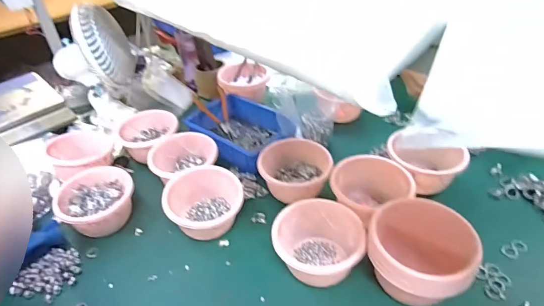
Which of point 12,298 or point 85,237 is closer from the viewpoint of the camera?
point 12,298

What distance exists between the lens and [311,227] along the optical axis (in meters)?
0.671

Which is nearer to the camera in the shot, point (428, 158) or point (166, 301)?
point (166, 301)

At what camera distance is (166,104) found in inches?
40.97

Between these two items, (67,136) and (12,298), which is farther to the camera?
(67,136)

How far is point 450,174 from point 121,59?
796mm

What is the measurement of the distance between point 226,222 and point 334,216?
0.204m

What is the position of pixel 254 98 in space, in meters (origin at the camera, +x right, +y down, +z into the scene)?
(-0.053, -0.151, 0.987)

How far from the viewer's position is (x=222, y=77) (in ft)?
3.467

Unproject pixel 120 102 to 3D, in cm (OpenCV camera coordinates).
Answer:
(-44.2, -14.7, 101.4)

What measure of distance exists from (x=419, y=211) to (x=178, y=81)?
0.817m

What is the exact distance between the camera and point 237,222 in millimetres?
731

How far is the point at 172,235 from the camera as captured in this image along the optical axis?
2.346ft

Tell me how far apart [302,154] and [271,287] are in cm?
30.4

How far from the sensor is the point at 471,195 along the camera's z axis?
76.9cm

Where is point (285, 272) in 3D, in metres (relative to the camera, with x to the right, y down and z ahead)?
(0.022, 0.208, 0.633)

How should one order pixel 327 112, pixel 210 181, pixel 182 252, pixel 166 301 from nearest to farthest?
pixel 166 301, pixel 182 252, pixel 210 181, pixel 327 112

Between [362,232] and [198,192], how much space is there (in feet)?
1.144

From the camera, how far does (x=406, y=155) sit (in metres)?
0.889

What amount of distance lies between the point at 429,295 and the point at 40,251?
67.4 cm

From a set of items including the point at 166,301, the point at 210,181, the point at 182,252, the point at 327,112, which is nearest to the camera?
the point at 166,301

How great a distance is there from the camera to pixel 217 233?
27.51 inches

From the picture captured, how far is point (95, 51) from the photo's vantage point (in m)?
0.815
